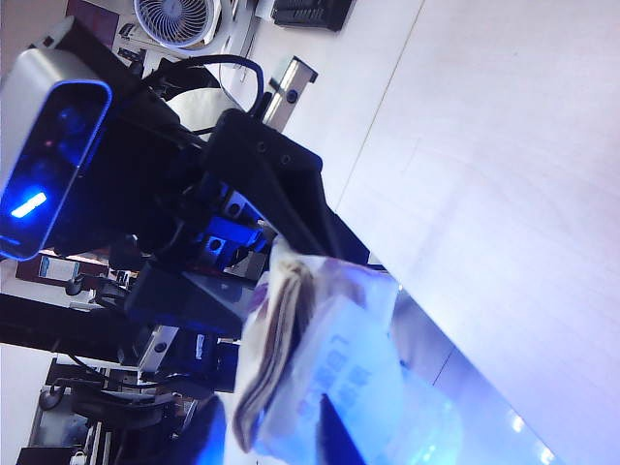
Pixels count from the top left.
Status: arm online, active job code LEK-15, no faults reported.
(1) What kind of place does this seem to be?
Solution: It looks like a cluttered indoor workspace, such as a lab or office.
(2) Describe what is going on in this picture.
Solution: A black robotic gripper with a camera-like module on it is holding a crumpled, whitish packet or wrapper near the edge of a pale surface. The view is tilted, and the lower part is blurry with a blue glow. Behind it is a cluttered room with a fan and other equipment.
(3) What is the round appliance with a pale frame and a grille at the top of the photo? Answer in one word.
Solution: Fan
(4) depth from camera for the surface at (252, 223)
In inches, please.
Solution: Roughly 8.7 inches.
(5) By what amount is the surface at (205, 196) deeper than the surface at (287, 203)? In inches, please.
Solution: Roughly 1.3 inches.
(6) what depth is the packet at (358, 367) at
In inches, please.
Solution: Roughly 4.2 inches.
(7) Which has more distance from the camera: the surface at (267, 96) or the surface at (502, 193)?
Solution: The surface at (502, 193).
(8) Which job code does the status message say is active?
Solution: LEK-15
